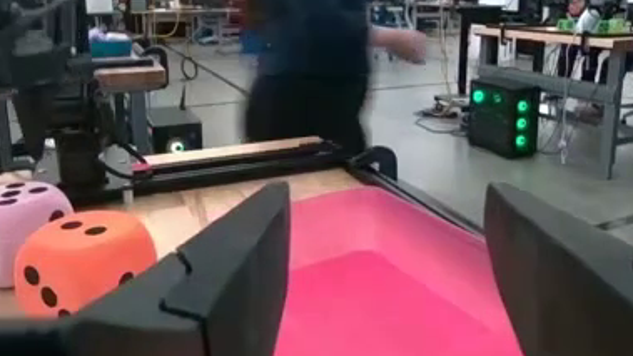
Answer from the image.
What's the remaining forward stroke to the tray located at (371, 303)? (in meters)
0.290
